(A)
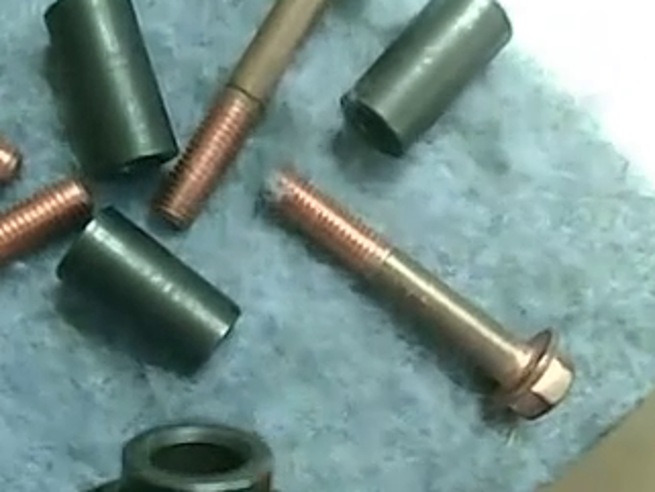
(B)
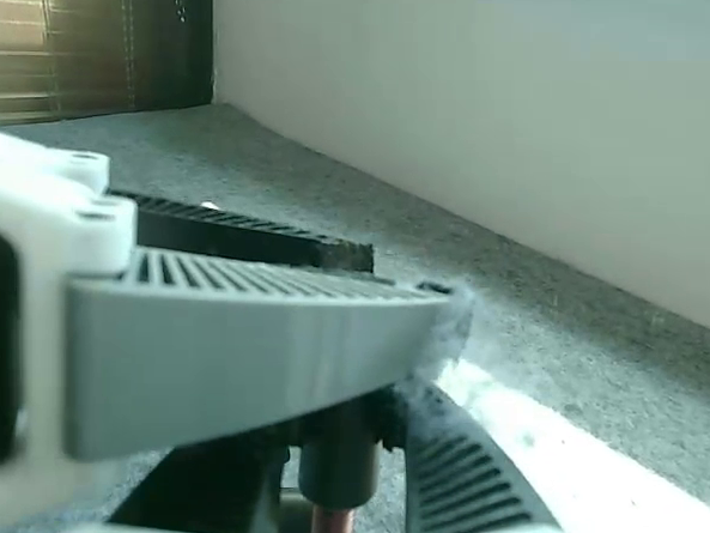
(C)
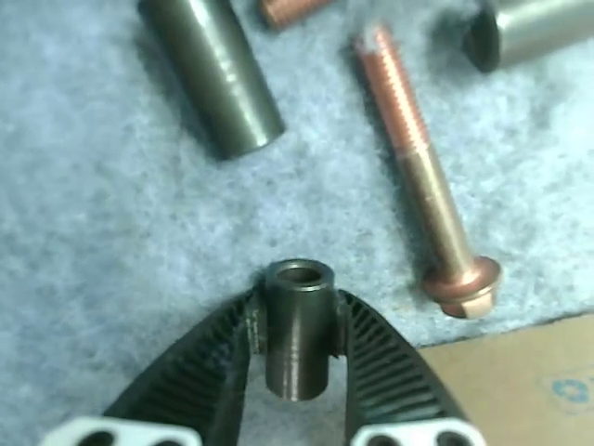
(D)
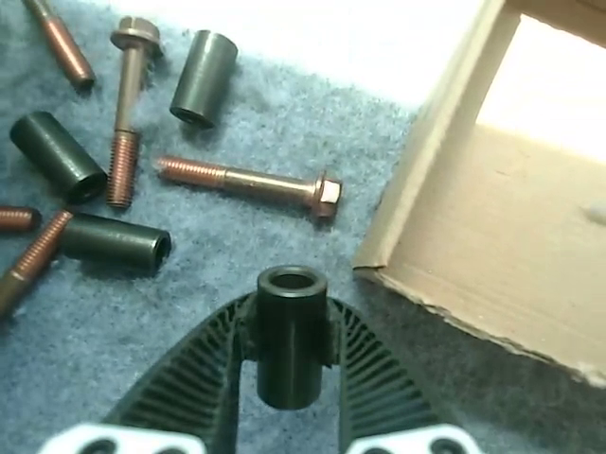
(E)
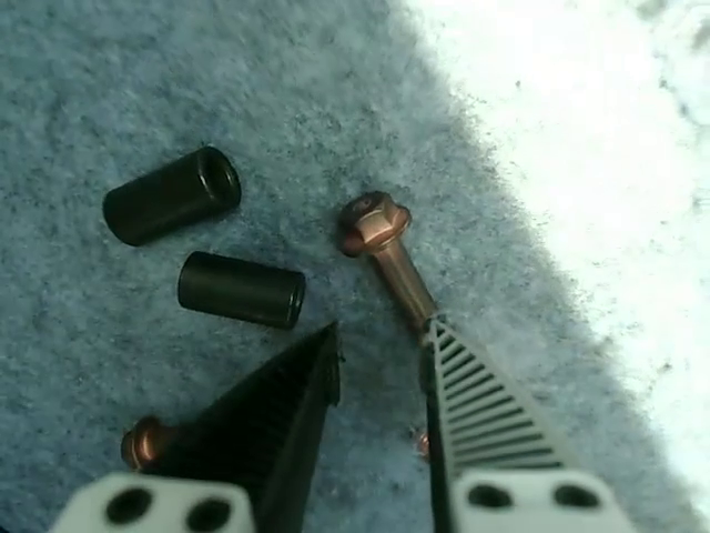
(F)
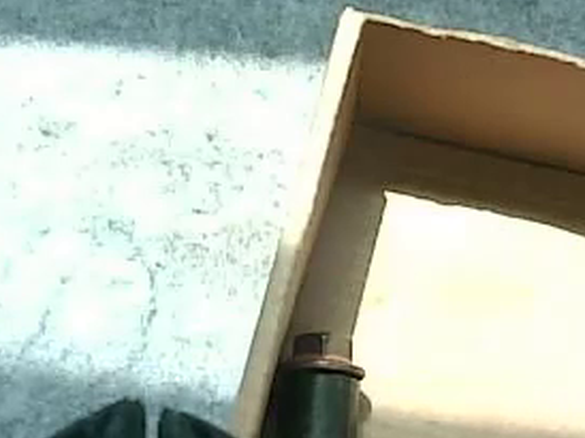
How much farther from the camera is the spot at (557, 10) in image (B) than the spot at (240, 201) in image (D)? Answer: 251 mm
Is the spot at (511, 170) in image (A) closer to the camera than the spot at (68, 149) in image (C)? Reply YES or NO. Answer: NO
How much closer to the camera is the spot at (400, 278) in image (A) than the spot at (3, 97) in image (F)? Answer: 71 mm
